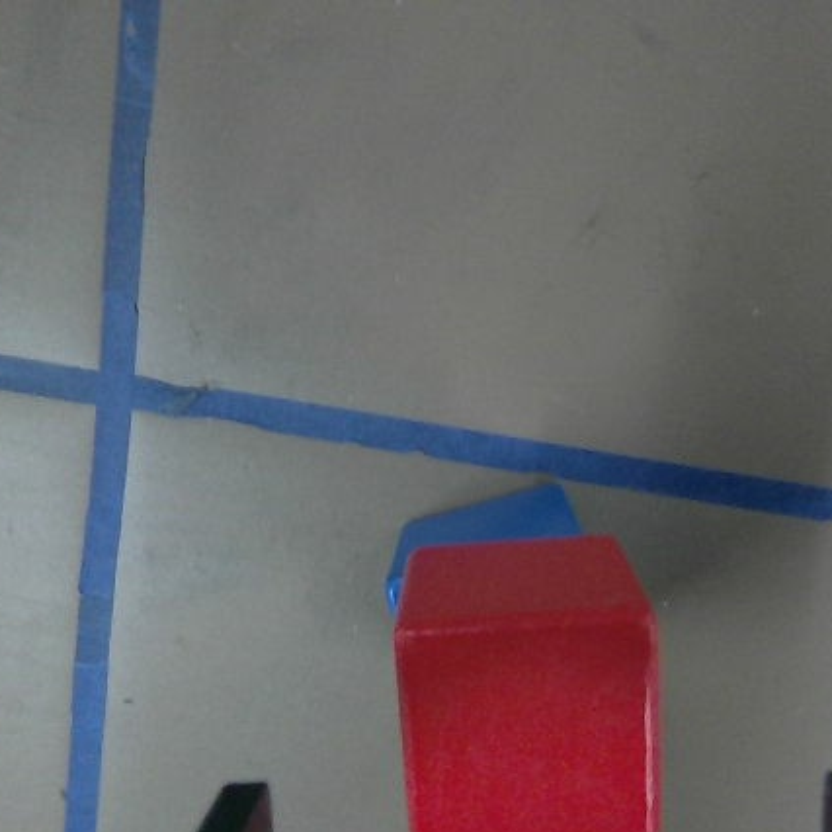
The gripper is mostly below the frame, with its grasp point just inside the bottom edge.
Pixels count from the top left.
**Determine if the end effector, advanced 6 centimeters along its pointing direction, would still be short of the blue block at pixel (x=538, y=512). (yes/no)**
Yes.

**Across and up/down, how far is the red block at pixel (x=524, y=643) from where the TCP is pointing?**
Lining the jaws up with the red block at pixel (x=524, y=643) requires a translation of 0.3 centimeters left and 2.6 centimeters up.

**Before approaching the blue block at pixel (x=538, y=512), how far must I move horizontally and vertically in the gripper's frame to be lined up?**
The sideways and vertical offset from the gripper's axis to the blue block at pixel (x=538, y=512) is 0.5 centimeters right and 3.7 centimeters up.

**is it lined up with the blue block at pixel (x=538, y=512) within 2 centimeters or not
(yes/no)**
No.

